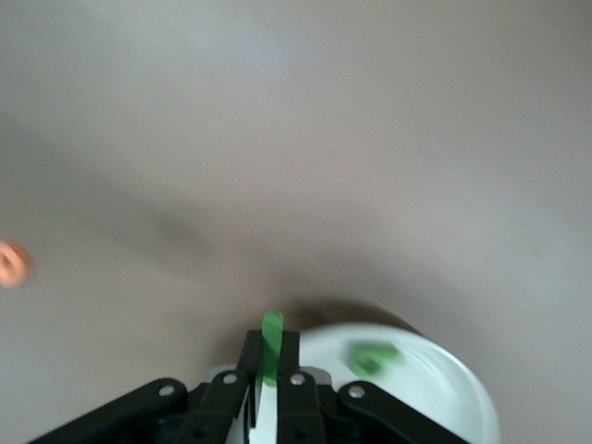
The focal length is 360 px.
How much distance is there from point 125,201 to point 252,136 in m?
0.088

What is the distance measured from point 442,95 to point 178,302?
8.35 inches

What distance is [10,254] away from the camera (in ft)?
0.699

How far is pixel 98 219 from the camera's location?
219 mm

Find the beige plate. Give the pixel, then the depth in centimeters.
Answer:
(444, 389), 25.3 centimeters

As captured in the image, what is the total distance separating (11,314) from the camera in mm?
230

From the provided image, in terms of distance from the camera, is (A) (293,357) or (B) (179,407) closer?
(B) (179,407)

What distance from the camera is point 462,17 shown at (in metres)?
0.206

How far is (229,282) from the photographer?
0.235 meters

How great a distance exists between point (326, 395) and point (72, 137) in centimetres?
19.9

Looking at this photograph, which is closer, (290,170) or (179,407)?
(179,407)

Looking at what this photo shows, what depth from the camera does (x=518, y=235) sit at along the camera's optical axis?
241 millimetres

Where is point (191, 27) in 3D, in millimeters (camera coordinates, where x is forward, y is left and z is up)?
(198, 59, 109)

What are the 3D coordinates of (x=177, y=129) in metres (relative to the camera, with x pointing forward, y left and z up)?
(0.210, 0.071, 0.055)

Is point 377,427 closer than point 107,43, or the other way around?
point 377,427

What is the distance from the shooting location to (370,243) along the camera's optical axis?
0.235 meters

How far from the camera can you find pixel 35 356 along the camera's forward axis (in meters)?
0.238

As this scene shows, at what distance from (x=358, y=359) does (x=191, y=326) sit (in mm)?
116
